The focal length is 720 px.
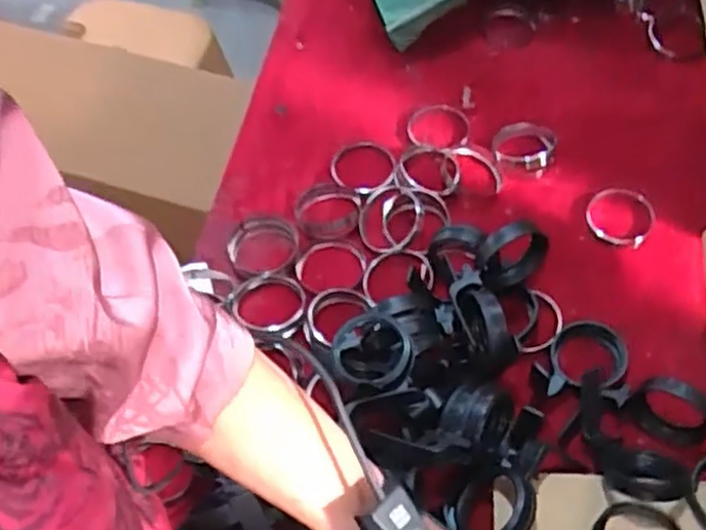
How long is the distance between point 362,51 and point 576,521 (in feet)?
1.961

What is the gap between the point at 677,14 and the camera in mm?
939

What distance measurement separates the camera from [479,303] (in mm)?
637

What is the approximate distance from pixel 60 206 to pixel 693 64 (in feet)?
2.800

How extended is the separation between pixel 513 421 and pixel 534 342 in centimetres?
11.6

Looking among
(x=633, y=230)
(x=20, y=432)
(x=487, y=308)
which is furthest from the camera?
(x=633, y=230)

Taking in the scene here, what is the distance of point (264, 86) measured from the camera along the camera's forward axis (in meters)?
0.908

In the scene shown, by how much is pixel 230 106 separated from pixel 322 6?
0.362 meters

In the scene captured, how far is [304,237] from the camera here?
78.3cm

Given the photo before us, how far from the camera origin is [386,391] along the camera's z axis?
0.591 metres

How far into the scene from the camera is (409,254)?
75.3 centimetres

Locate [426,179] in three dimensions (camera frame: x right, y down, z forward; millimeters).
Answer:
(83, -92, 823)

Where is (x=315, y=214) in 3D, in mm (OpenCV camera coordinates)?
(-39, -52, 809)

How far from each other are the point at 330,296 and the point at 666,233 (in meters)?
0.366

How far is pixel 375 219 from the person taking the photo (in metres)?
0.781

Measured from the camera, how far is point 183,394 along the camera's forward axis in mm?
354

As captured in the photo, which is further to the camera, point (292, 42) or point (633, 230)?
point (292, 42)

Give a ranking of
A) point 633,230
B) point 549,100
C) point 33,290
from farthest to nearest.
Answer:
point 549,100, point 633,230, point 33,290

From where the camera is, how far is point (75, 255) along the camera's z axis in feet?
0.934

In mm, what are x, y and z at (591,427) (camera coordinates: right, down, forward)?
(219, 150, 637)

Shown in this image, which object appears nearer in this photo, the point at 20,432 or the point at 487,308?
the point at 20,432

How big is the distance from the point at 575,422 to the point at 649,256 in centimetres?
21.9
